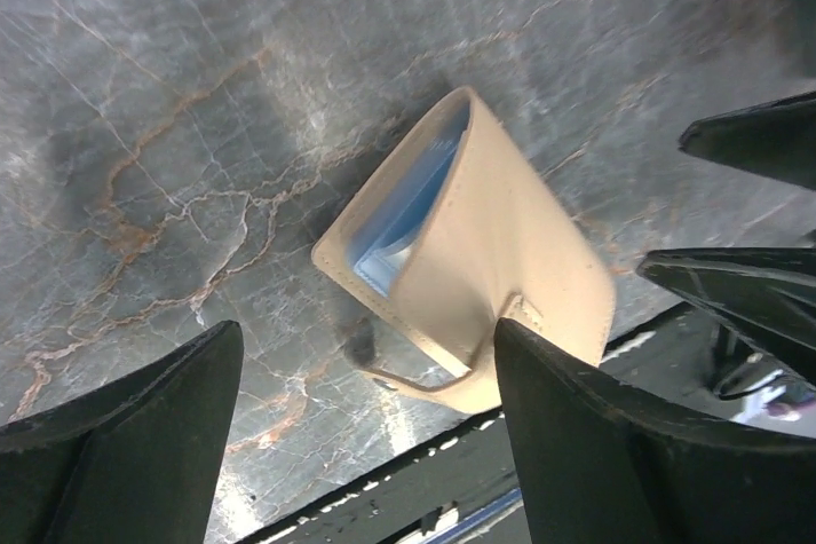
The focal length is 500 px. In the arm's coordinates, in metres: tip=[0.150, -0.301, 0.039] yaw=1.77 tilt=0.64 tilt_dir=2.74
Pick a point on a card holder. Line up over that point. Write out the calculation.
Card holder: at (454, 246)
Spot straight below the gripper: (331, 292)
Gap right in the image ≈ 0.022 m
Gap up in the image ≈ 0.028 m
Image right, in the arm's axes = (cos(yaw), sin(yaw)) = (cos(1.77), sin(1.77)) = (-0.198, 0.980)
Image up, in the arm's axes = (-sin(yaw), cos(yaw)) = (-0.980, -0.198)
Move = gap right * image right + gap up * image up = 0.022 * (-0.198, 0.980) + 0.028 * (-0.980, -0.198) = (-0.032, 0.016) m
Target = tip + move = (0.150, -0.301) + (-0.032, 0.016) = (0.118, -0.285) m
Length of the move = sqrt((-0.032)^2 + 0.016^2) = 0.036 m
Lined up before moving (within 0.02 m)? 0.036 >= 0.02, so no
